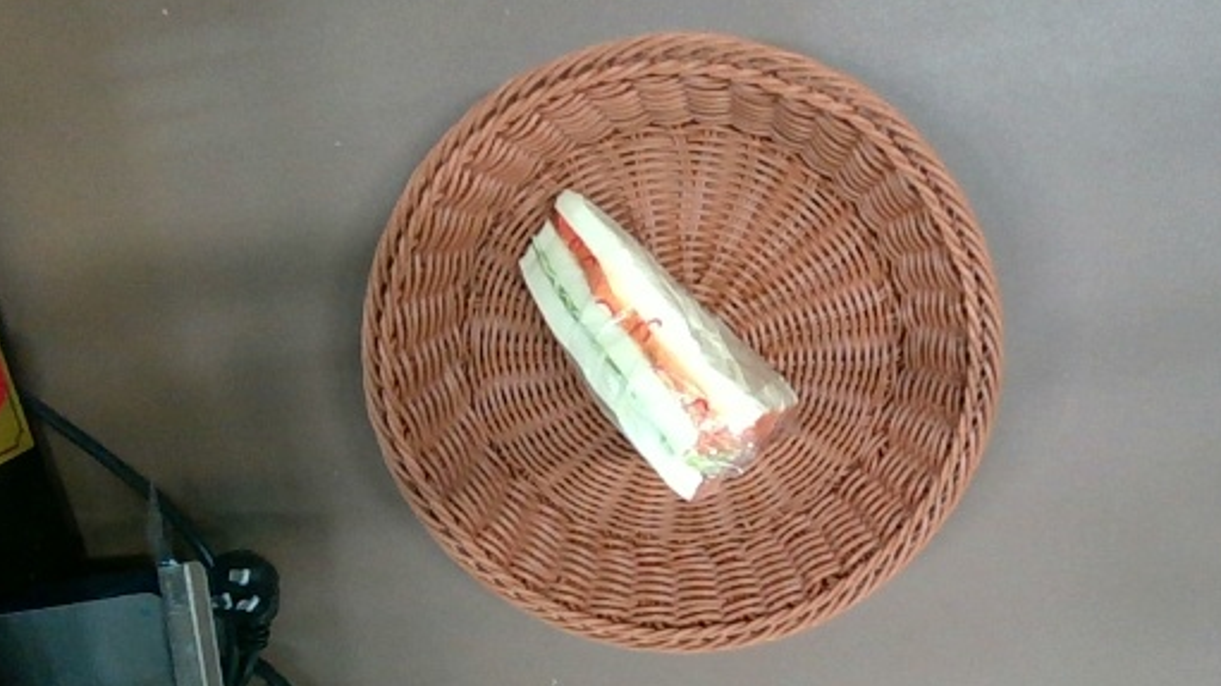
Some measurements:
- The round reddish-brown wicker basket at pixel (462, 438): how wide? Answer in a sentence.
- The physical width of the round reddish-brown wicker basket at pixel (462, 438) comes out to 29.0cm.
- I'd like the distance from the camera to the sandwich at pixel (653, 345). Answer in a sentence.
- In this image, the depth of the sandwich at pixel (653, 345) is roughly 39.9cm.
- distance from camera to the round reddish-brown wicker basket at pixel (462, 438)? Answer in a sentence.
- The round reddish-brown wicker basket at pixel (462, 438) appears at a camera distance of 45.8cm.
